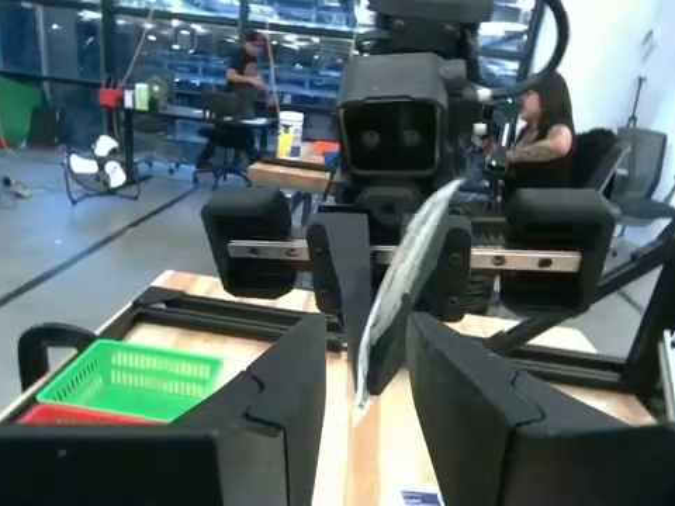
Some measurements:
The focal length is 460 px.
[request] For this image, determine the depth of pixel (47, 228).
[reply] 318 centimeters
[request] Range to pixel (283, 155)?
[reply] 208 centimeters
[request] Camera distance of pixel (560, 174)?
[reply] 210 centimeters
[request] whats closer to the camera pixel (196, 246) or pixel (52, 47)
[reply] pixel (196, 246)
